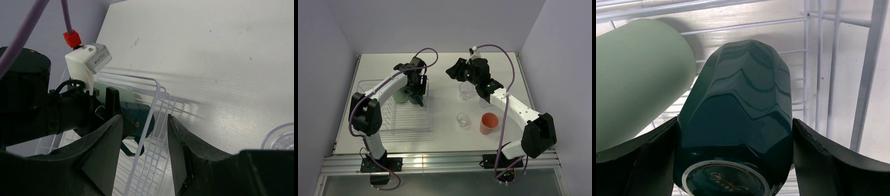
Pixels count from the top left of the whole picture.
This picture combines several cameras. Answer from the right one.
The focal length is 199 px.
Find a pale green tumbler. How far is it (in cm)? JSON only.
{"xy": [630, 82], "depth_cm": 12.2}
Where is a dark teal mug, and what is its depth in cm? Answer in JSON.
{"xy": [736, 117], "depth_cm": 9.8}
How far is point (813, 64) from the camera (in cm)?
22.3
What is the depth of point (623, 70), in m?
0.122
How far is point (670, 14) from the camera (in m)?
0.210
